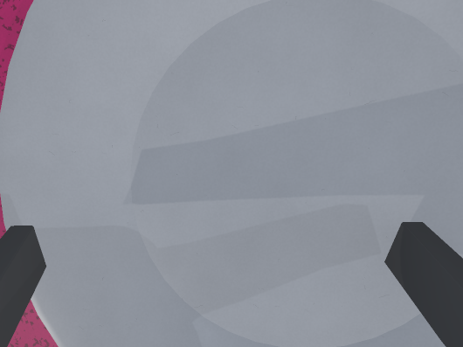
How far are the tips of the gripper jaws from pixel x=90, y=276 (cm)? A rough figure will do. Approx. 5 centimeters
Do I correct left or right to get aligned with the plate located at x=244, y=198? Right
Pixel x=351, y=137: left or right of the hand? Right
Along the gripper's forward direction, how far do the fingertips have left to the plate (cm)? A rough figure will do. Approx. 2 centimeters
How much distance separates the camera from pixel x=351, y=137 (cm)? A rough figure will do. Approx. 11 centimeters
